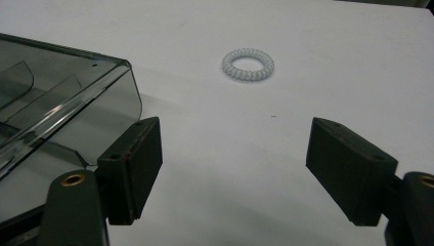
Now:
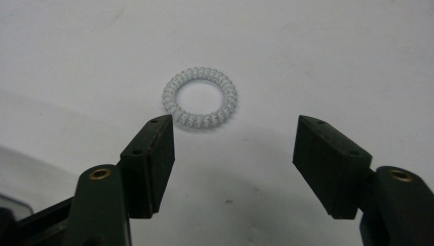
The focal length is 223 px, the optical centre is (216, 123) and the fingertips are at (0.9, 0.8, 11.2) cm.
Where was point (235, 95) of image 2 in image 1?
[273, 65]
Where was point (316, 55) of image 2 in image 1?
[329, 46]
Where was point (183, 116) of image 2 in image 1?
[238, 71]
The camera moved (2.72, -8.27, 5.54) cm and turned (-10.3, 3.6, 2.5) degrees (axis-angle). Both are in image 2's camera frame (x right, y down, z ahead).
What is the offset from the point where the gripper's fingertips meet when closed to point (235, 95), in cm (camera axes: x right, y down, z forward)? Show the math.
Match in image 1: (273, 65)
Lens distortion: small
With the camera's turn undone = (273, 65) rotated by (10.3, -3.6, -2.5) degrees = (258, 18)
Disparity in y = 18 − 95 = -77 px
Pixels from centre = 18 − 123 = -105 px
Depth = (focal length × move down − pixels from centre × move ahead) / disparity = (223 × (-8.27) − (-105) × 5.54) / (-77) = (-1844.21 − (-581.7)) / (-77) = -1262.51 / (-77) = 16.4 cm
Right of the camera = (x − centre x) × depth / focal length = (235 − 216) × 16.4 / 223 = 1.4 cm
Down from the camera = (y − centre y) × depth / focal length = (95 − 123) × 16.4 / 223 = -2.1 cm
From the fingertips = (right, down, depth) − fingertips = (1.4, -2.1, 16.4) − (0.9, 0.8, 11.2) = (0.5, -2.9, 5.2) cm
Between the fingers? no
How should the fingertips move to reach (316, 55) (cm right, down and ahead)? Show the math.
Match in image 1: (329, 46)
Lens distortion: small
With the camera's turn undone = (329, 46) rotated by (10.3, -3.6, -2.5) degrees = (316, -4)
Disparity in y = -4 − 55 = -59 px
Pixels from centre = -4 − 123 = -127 px
Depth = (focal length × move down − pixels from centre × move ahead) / disparity = (223 × (-8.27) − (-127) × 5.54) / (-59) = (-1844.21 − (-703.58)) / (-59) = -1140.63 / (-59) = 19.3 cm
Right of the camera = (x − centre x) × depth / focal length = (316 − 216) × 19.3 / 223 = 8.7 cm
Down from the camera = (y − centre y) × depth / focal length = (55 − 123) × 19.3 / 223 = -5.9 cm
From the fingertips = (right, down, depth) − fingertips = (8.7, -5.9, 19.3) − (0.9, 0.8, 11.2) = (7.8, -6.7, 8.1) cm
Between the fingers? no
